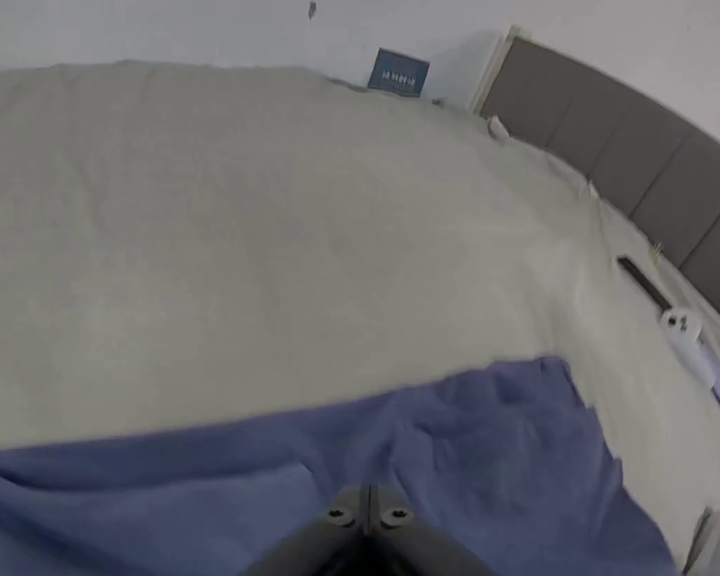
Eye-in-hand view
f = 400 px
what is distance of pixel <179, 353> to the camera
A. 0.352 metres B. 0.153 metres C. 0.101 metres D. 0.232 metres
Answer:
D
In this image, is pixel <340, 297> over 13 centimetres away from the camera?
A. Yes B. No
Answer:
A
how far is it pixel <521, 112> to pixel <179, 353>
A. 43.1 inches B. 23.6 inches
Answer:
A
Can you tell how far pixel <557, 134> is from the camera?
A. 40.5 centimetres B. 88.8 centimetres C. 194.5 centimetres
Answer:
B
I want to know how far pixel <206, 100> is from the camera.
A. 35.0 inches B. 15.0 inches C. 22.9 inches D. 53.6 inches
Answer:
C
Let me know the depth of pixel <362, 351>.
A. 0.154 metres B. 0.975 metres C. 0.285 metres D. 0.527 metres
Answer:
C
